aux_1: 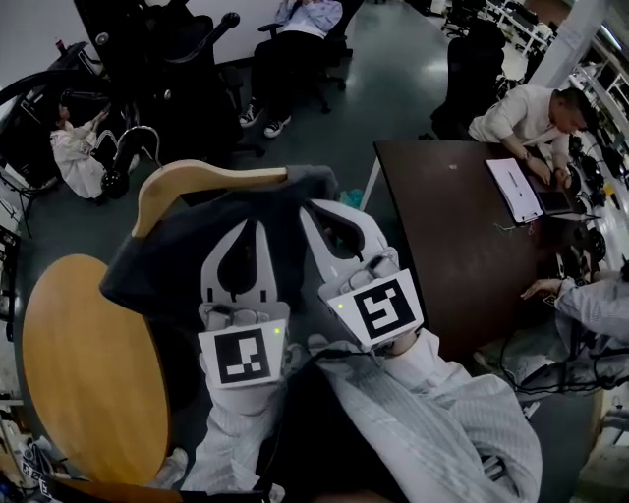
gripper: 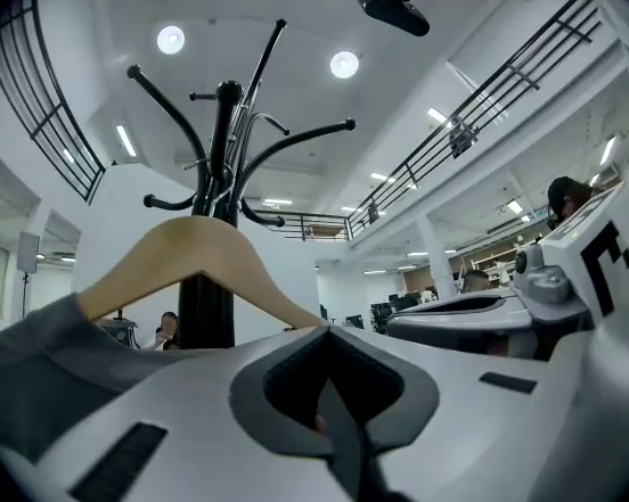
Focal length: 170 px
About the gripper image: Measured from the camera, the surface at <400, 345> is 0.07 meters away.
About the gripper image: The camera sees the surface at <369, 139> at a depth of 4.34 meters.
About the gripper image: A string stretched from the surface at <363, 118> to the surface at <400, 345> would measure 5.35 meters.
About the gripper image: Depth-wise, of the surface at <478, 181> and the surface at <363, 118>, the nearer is the surface at <478, 181>.
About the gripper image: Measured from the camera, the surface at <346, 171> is 5.34 meters away.
